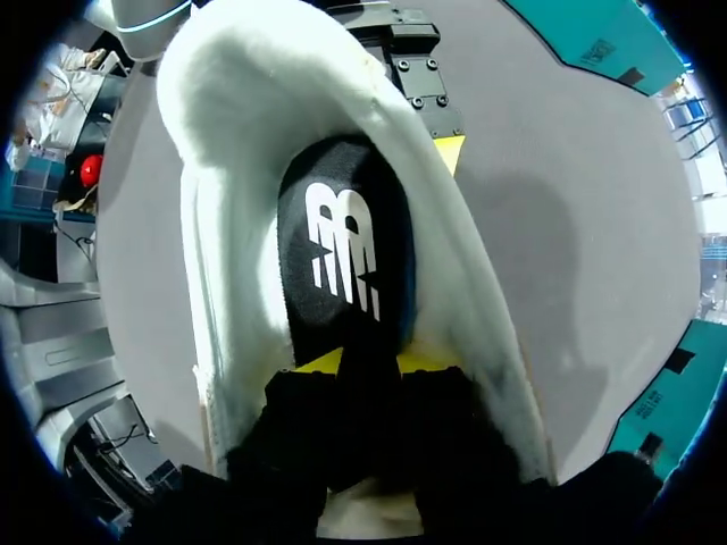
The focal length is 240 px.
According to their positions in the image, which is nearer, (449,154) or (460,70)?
(449,154)

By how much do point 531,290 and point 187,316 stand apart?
24.9 cm

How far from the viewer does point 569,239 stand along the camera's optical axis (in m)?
0.123

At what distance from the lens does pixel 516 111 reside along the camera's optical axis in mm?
124

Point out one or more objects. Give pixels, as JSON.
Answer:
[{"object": "insole", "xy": [341, 244]}]

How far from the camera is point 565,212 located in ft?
0.402

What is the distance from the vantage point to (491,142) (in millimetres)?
128

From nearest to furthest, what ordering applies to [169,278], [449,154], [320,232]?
[449,154] → [320,232] → [169,278]

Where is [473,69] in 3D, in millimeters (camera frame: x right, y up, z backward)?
(82, 148, -127)

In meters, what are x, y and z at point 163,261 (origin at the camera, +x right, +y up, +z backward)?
(-0.174, 0.001, -0.152)

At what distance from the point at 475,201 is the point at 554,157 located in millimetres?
83

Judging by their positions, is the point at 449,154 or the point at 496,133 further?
the point at 496,133

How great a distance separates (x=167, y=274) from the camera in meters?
0.152

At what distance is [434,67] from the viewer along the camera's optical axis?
82mm

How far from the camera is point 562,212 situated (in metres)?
0.123

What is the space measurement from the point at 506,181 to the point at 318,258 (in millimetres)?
123

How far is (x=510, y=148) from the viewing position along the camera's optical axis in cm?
12.6

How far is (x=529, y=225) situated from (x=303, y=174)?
13.9 cm
